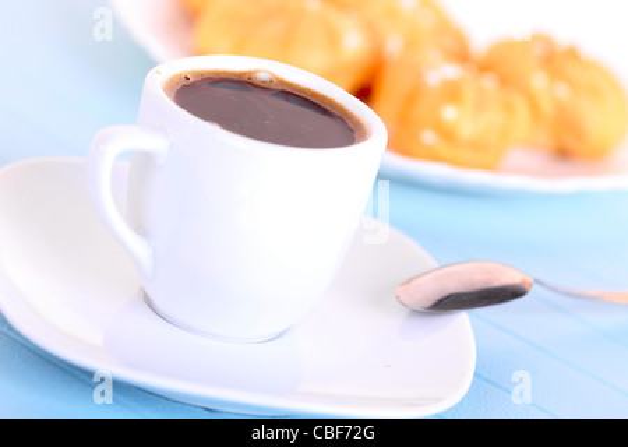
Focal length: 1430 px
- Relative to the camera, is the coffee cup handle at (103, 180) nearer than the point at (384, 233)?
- yes
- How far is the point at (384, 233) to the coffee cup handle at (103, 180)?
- 12.9 cm
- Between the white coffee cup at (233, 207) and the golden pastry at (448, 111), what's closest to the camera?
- the white coffee cup
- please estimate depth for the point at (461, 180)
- 54.7 cm
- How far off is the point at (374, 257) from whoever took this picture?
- 47.2 cm
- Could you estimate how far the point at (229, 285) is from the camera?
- 40.0 cm
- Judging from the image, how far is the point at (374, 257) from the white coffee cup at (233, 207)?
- 9.6 cm
